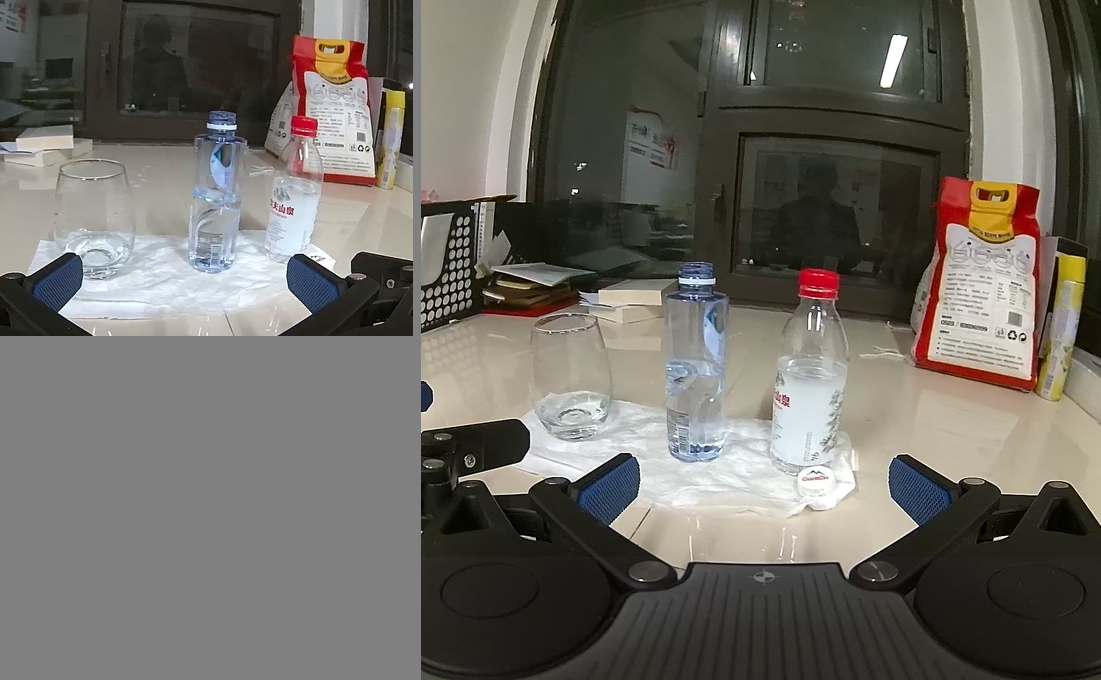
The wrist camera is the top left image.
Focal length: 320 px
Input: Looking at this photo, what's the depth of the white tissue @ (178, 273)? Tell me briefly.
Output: 337 mm from the camera.
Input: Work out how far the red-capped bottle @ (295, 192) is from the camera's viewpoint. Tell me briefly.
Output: 349 mm from the camera.
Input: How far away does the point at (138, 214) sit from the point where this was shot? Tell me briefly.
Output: 492 mm from the camera.
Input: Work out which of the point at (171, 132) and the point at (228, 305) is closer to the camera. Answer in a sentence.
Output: Pretty sure it's the point at (228, 305).
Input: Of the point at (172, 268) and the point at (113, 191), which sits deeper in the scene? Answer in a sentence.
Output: The point at (172, 268) is more distant.
